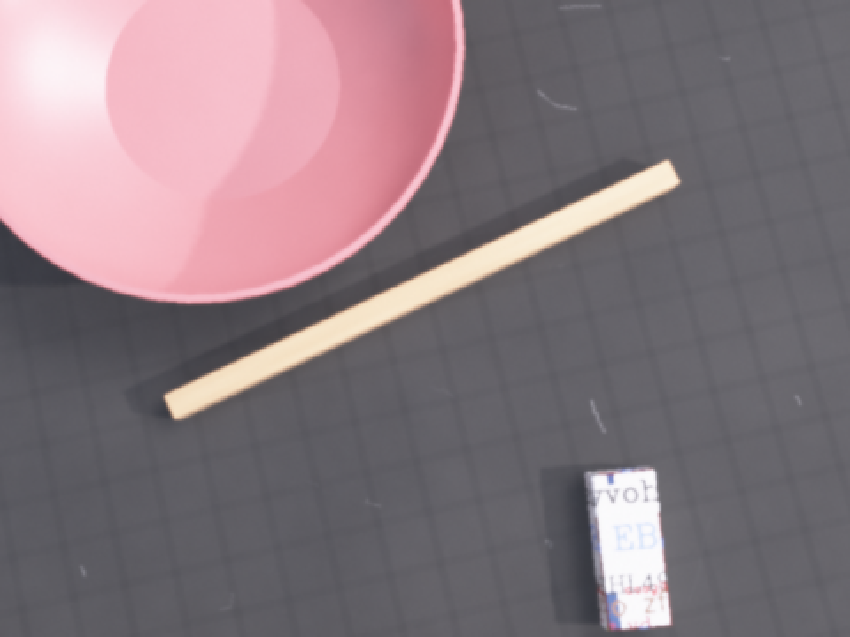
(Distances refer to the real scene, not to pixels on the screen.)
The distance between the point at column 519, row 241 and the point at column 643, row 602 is 136 mm.
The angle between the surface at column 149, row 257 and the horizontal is 39 degrees.
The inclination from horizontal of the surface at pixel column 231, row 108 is 0 degrees.
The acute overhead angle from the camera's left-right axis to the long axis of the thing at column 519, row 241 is 25 degrees.
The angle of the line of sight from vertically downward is 7 degrees.
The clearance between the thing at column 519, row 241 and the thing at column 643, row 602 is 82 mm.
